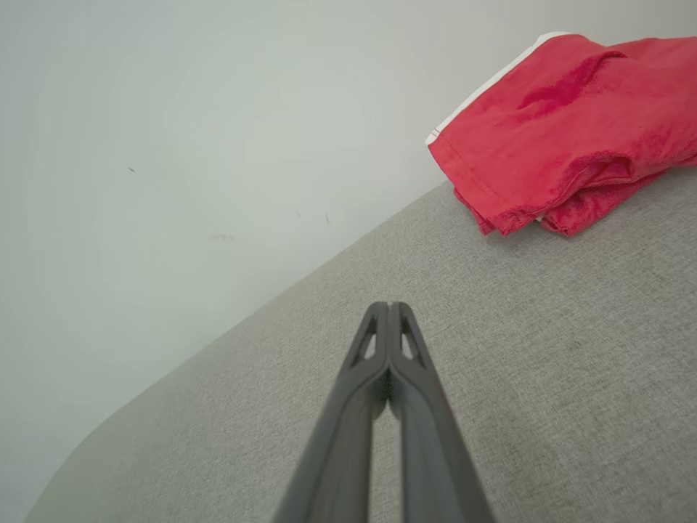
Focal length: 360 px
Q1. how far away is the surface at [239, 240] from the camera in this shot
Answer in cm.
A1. 65.4

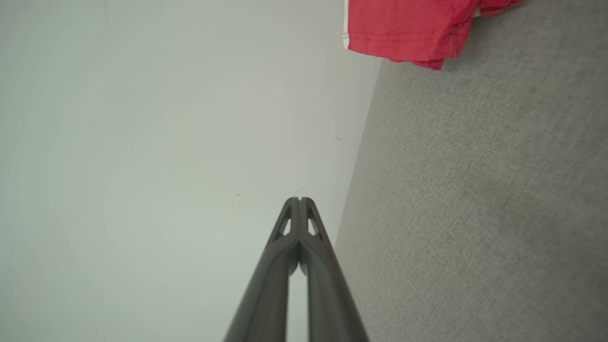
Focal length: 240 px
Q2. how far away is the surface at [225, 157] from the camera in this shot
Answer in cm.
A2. 56.3

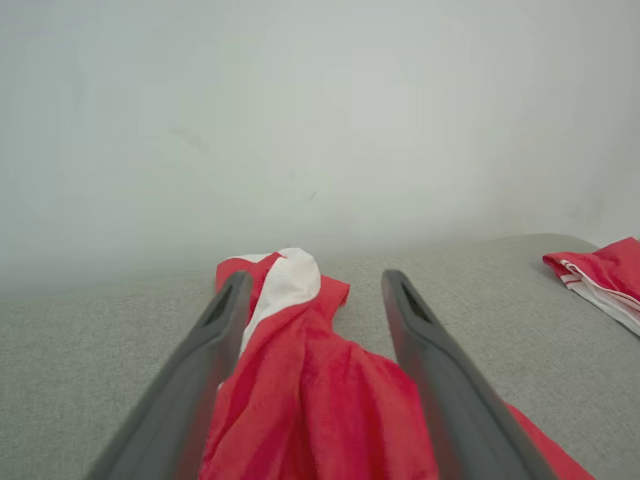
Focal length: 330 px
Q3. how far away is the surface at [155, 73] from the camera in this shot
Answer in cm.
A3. 33.6

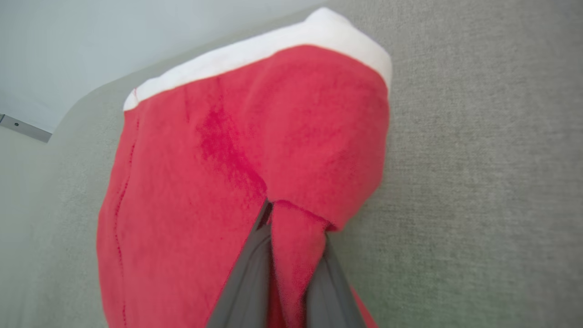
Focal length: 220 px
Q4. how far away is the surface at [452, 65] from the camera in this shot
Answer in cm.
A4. 12.4

